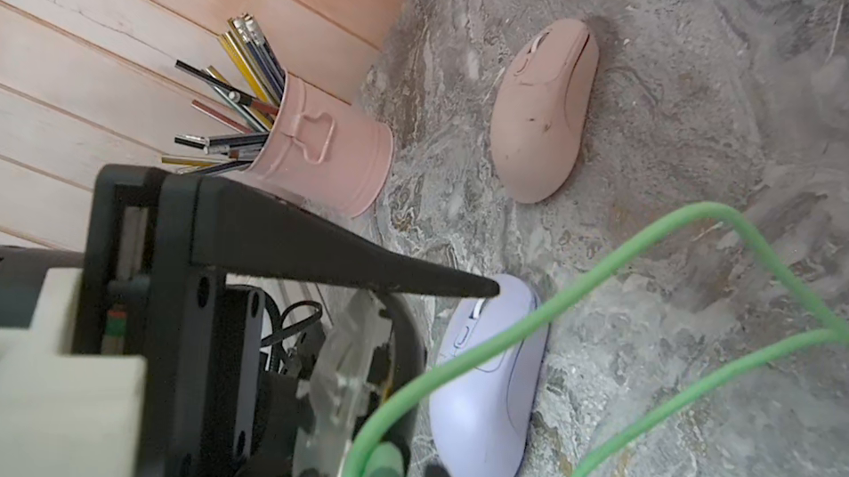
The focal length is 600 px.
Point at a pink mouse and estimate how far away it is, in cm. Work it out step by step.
Position in the image: (546, 112)
Edges: (520, 203), (559, 19)
Size in the image = sqrt((559 - 520)**2 + (203 - 19)**2) = 188 px
Actual size ~ 10.8 cm
Depth = focal length * actual size / size in the image = 600 * 10.8 / 188 = 34.5 cm
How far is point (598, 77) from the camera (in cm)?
35.9
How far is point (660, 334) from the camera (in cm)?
27.1
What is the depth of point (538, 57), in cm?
36.1
